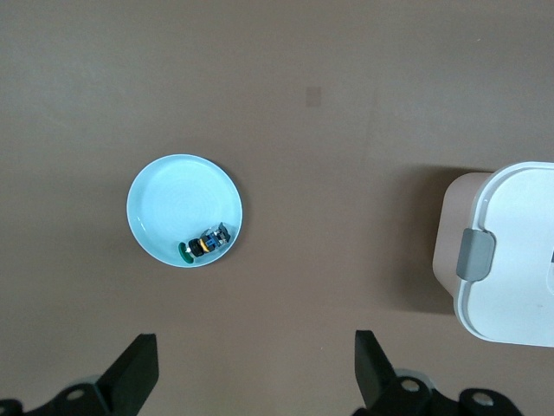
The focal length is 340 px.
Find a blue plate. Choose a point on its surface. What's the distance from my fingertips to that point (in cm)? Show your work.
Where the fingertips would meet: pixel (258, 338), depth: about 16.4 cm
Blue plate: pixel (182, 195), depth: about 54.2 cm
Ahead = object depth - fingertip depth = 54.2 - 16.4 = 37.8 cm
Right of the fingertips: about -14.7 cm
Down from the fingertips: about -8.9 cm
Distance = sqrt(ahead^2 + right^2 + down^2) = sqrt(37.8^2 + (-14.7)^2 + (-8.9)^2) = 41.5 cm
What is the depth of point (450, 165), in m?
0.537
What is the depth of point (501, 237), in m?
0.402
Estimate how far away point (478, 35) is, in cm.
50.0
